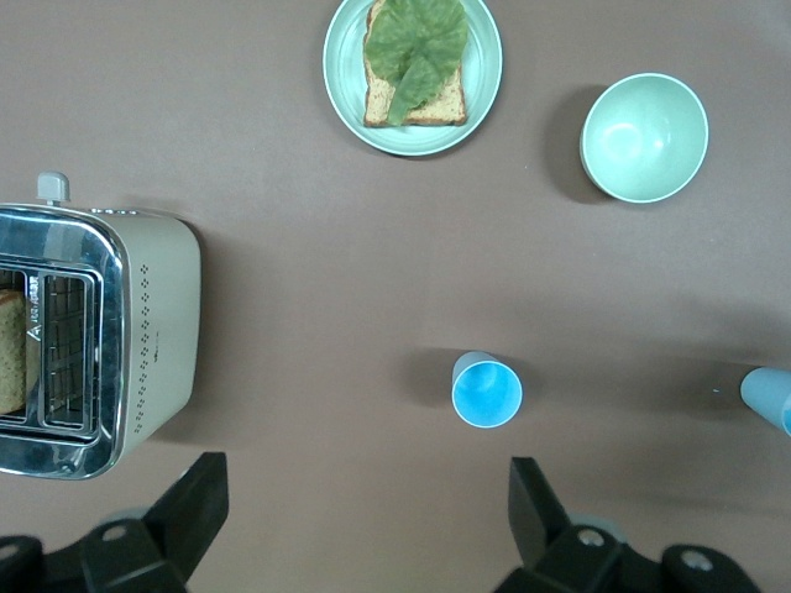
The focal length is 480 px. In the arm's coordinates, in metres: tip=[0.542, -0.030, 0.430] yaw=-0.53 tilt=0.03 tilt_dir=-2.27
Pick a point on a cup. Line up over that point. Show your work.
Cup: pixel (487, 389)
Where the gripper would land: (393, 311)
Error right in the picture ≈ 0.114 m
Error up in the picture ≈ -0.096 m
Picture right, in the arm's axes = (cos(yaw), sin(yaw)) = (cos(-0.53), sin(-0.53)) = (0.863, -0.506)
Picture up, in the arm's axes = (-sin(yaw), cos(yaw)) = (0.506, 0.863)
Move = error right × picture right + error up × picture up = 0.114 × (0.863, -0.506) + (-0.096) × (0.506, 0.863) = (0.050, -0.141) m
New position = tip + move = (0.542, -0.030) + (0.050, -0.141) = (0.592, -0.171) m
Distance to move = √(0.050² + (-0.141)²) = 0.150 m
Lined up before the move (within 0.02 m)? 0.150 ≥ 0.02, so no
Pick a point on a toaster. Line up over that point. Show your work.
Toaster: pixel (100, 283)
Where the gripper would land: (393, 311)
Error right in the picture ≈ -0.249 m
Error up in the picture ≈ 0.053 m
Picture right, in the arm's axes = (cos(yaw), sin(yaw)) = (cos(-0.53), sin(-0.53)) = (0.863, -0.506)
Picture up, in the arm's axes = (-sin(yaw), cos(yaw)) = (0.506, 0.863)
Move = error right × picture right + error up × picture up = -0.249 × (0.863, -0.506) + 0.053 × (0.506, 0.863) = (-0.188, 0.172) m
New position = tip + move = (0.542, -0.030) + (-0.188, 0.172) = (0.354, 0.142) m
Distance to move = √((-0.188)² + 0.172²) = 0.255 m
Lined up before the move (within 0.02 m)? 0.255 ≥ 0.02, so no
